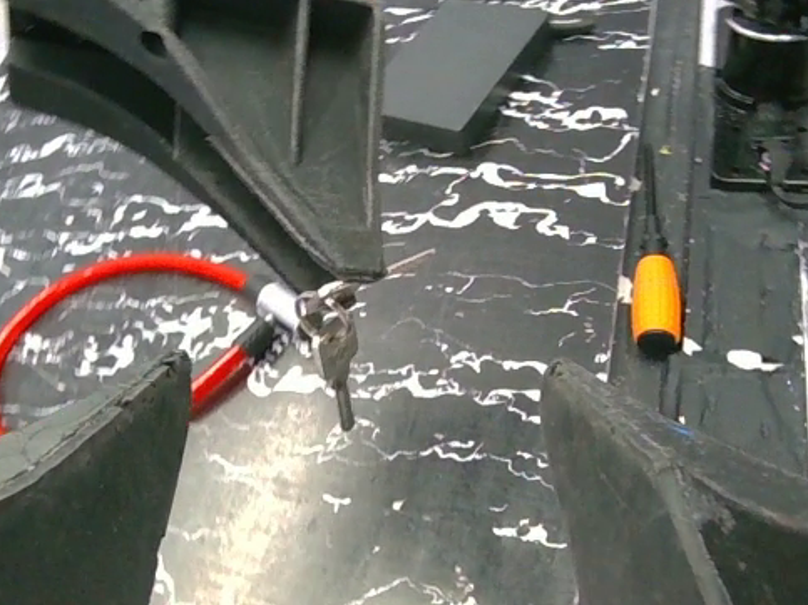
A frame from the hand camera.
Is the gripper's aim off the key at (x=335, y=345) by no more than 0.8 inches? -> No
